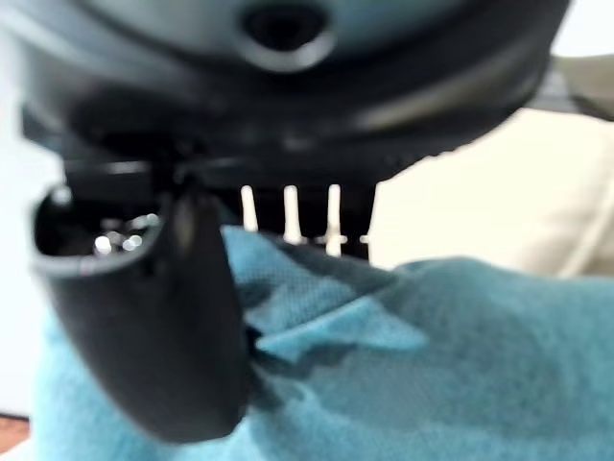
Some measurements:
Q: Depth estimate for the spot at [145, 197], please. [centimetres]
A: 6.4 centimetres
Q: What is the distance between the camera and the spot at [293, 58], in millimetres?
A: 45 millimetres
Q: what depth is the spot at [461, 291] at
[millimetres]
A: 108 millimetres
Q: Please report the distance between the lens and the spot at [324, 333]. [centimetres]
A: 10.0 centimetres
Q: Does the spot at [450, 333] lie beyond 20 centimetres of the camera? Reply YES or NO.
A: NO
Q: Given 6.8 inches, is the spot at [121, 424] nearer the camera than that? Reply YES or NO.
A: YES
